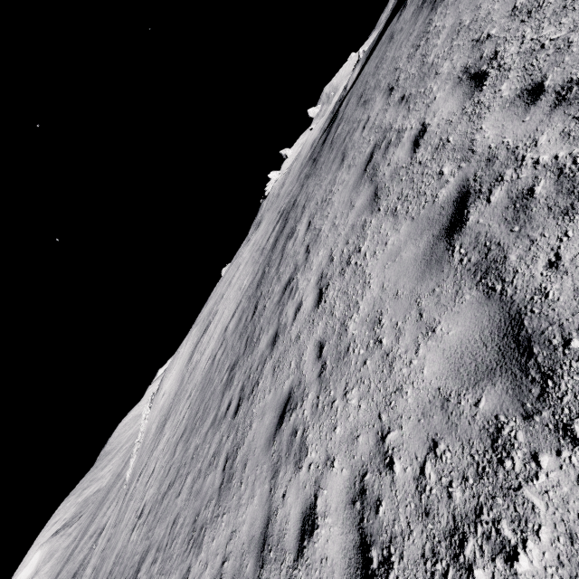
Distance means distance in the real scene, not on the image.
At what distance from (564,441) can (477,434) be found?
0.52 meters

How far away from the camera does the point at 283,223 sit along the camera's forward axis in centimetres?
1512

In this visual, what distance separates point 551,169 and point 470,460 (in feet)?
8.04

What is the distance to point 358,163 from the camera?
7418mm

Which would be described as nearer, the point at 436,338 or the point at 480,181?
the point at 436,338

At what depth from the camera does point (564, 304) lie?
6.40ft

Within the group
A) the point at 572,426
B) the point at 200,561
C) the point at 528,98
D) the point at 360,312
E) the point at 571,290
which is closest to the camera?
the point at 572,426

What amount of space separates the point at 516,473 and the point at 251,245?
107 feet

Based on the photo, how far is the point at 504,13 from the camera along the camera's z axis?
4.12 metres

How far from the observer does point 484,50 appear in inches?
165

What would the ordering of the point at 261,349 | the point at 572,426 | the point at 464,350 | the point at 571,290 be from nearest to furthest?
1. the point at 572,426
2. the point at 571,290
3. the point at 464,350
4. the point at 261,349

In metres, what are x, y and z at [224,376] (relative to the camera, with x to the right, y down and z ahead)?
(-2.48, 3.35, 11.10)

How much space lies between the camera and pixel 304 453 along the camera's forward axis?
4.02 m

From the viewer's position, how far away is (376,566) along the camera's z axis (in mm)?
2375

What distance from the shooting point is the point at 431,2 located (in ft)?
25.1

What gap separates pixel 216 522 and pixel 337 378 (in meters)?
4.37

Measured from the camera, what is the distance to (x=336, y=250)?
20.3ft

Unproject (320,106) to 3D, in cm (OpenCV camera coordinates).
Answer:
(848, -4975, 7862)

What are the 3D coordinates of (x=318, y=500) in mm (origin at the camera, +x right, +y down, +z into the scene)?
(340, 2440, 3344)

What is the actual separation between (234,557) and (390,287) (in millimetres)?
4815

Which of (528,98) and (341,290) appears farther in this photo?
(341,290)

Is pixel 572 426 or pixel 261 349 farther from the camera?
pixel 261 349

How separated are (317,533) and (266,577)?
1.20 meters
